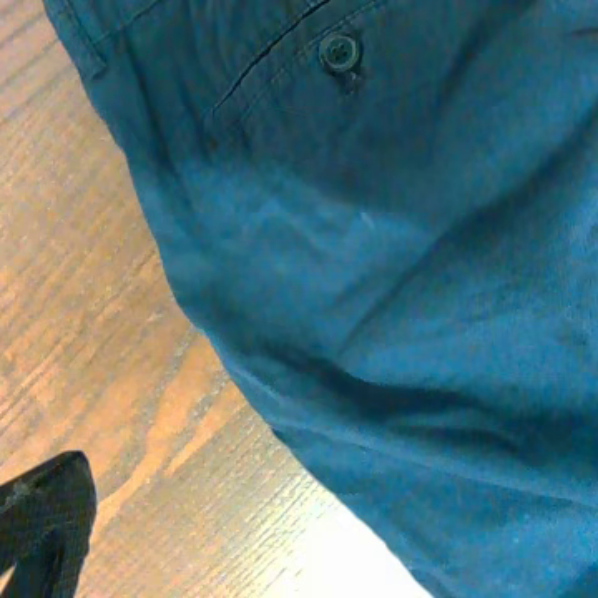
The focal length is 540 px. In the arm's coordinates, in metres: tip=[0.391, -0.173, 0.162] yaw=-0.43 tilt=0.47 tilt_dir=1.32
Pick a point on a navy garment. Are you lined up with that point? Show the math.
Navy garment: at (519, 210)
Spot straight below the gripper: (382, 395)
Offset right in the image ≈ 0.046 m
Offset up in the image ≈ 0.067 m
Image right, in the arm's axes = (cos(yaw), sin(yaw)) = (cos(-0.43), sin(-0.43)) = (0.909, -0.417)
Image up, in the arm's axes = (-sin(yaw), cos(yaw)) = (0.417, 0.909)
Move = offset right × image right + offset up × image up = 0.046 × (0.909, -0.417) + 0.067 × (0.417, 0.909) = (0.070, 0.042) m
New position = tip + move = (0.391, -0.173) + (0.070, 0.042) = (0.461, -0.131) m
Length of the move = √(0.070² + 0.042²) = 0.082 m
Lined up (within 0.02 m)? 0.082 ≥ 0.02, so no
